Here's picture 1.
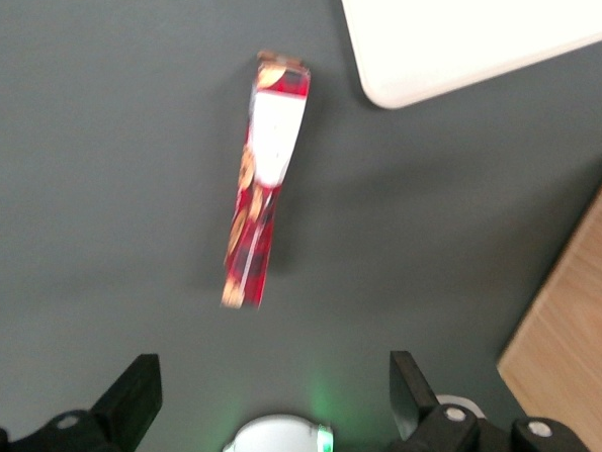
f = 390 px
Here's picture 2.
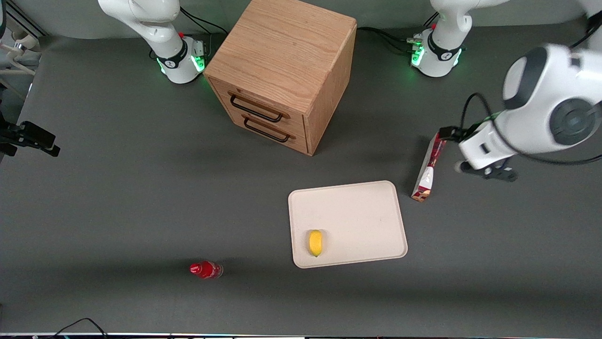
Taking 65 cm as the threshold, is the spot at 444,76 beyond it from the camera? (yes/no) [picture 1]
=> no
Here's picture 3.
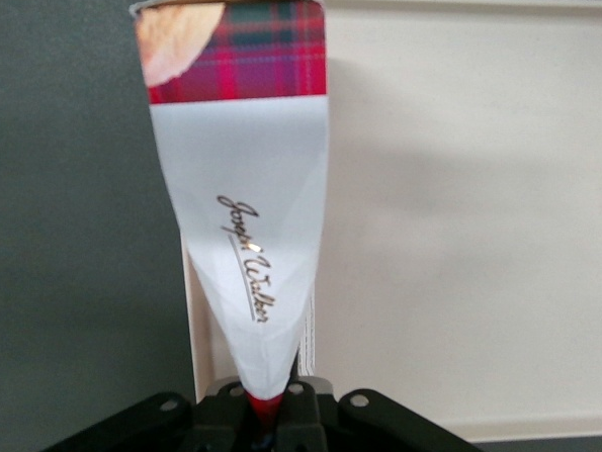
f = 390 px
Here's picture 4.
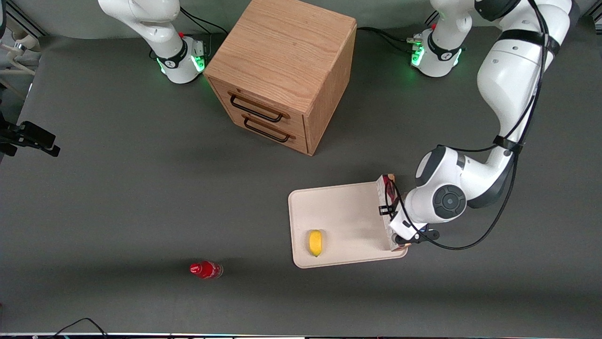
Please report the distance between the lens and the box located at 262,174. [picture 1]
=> roughly 33.2 cm
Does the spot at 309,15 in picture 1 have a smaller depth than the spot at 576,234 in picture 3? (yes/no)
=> no
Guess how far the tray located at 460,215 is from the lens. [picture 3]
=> roughly 22.9 cm
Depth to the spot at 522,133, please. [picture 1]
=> roughly 42.7 cm
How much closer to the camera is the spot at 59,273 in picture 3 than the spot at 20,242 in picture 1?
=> 22.1 cm
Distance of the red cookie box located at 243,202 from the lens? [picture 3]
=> roughly 9.4 cm
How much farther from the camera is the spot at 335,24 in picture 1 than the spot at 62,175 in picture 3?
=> 15.8 cm
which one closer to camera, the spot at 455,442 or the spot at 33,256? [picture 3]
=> the spot at 455,442
